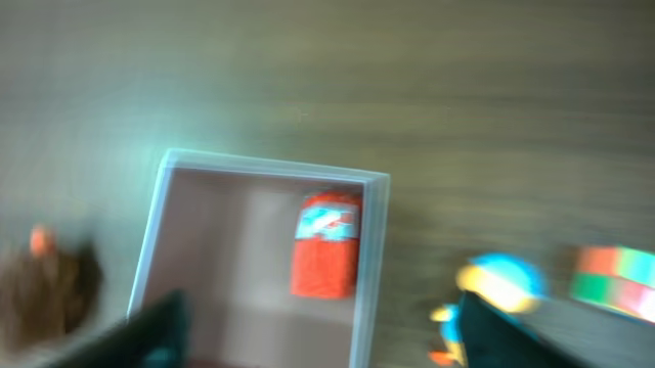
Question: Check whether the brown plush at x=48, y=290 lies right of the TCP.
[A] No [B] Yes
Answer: A

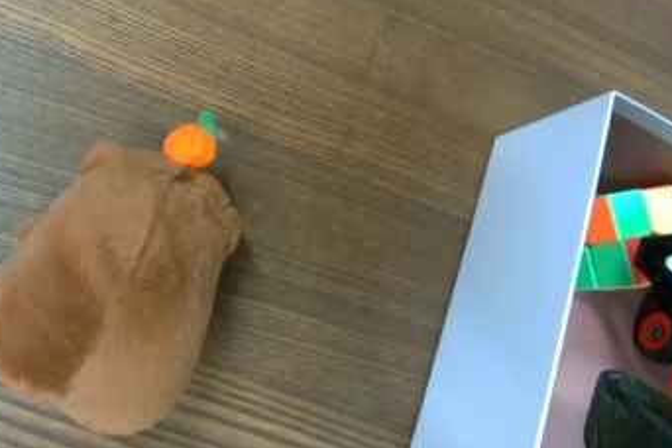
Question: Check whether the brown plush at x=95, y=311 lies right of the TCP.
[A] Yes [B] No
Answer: B

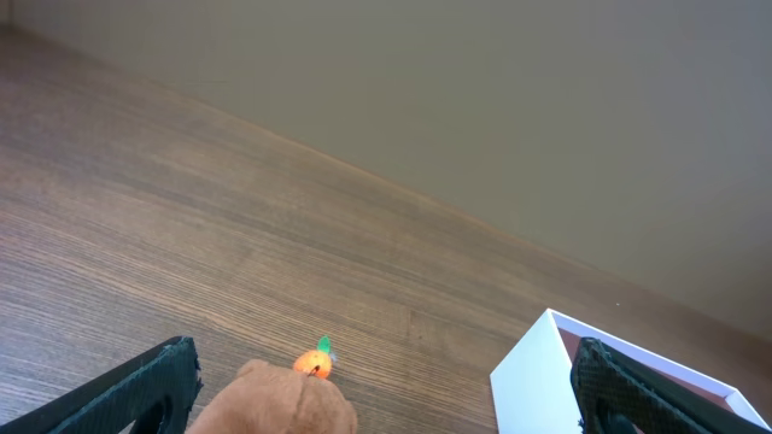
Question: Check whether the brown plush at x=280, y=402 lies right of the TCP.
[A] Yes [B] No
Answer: B

